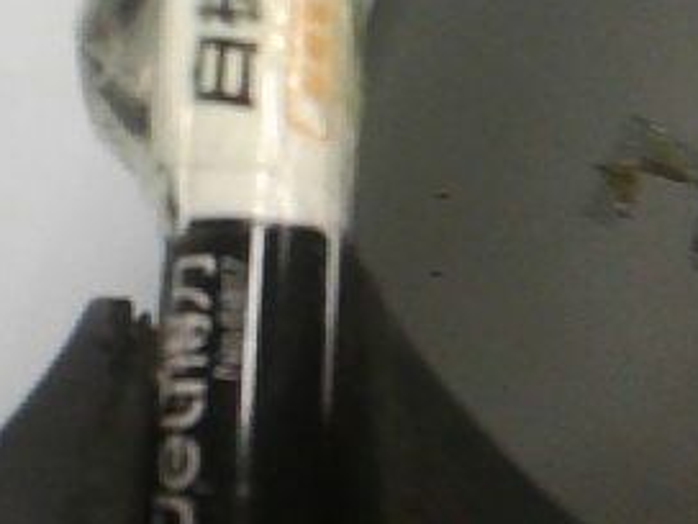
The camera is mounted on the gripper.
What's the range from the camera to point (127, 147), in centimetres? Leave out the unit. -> 11.4
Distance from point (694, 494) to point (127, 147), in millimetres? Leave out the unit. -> 985
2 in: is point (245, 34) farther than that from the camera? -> yes
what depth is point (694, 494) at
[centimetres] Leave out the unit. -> 103.8
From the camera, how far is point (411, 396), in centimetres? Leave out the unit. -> 10.2
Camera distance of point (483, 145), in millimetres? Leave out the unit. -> 1094
